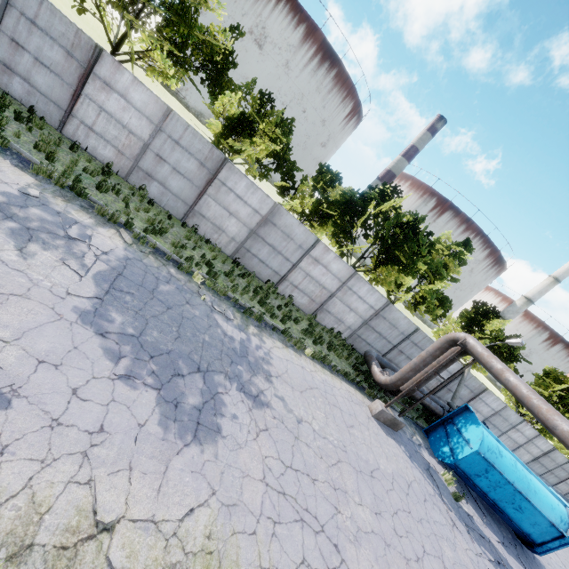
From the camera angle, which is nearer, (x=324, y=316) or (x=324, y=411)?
(x=324, y=411)

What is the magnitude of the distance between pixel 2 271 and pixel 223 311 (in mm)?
5830

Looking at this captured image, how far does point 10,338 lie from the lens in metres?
4.80

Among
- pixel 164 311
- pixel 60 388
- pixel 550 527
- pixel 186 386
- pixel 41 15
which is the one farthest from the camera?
pixel 550 527

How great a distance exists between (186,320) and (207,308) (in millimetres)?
1367

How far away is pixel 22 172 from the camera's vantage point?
8211 millimetres

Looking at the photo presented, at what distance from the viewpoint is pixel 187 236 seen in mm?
12609

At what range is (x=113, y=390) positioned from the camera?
5371mm

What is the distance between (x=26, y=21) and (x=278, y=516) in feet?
56.9

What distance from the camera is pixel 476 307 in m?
24.5

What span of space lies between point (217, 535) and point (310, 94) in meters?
78.6

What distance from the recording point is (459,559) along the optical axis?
30.0 ft

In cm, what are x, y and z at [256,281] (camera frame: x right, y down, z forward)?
(-147, -16, 1495)

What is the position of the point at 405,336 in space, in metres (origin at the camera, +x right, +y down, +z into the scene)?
(7.61, 3.26, 17.84)

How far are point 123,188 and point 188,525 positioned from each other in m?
12.2

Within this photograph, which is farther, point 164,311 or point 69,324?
point 164,311

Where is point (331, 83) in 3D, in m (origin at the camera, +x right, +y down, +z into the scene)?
(10.90, -47.03, 66.44)

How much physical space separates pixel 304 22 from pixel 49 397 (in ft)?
259

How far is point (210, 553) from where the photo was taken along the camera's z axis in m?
4.53

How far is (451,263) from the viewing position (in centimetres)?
2220

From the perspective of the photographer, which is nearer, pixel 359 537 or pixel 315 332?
pixel 359 537

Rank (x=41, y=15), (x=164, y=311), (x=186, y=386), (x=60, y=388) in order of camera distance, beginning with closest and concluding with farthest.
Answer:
(x=60, y=388) < (x=186, y=386) < (x=164, y=311) < (x=41, y=15)

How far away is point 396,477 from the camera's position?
10203 millimetres
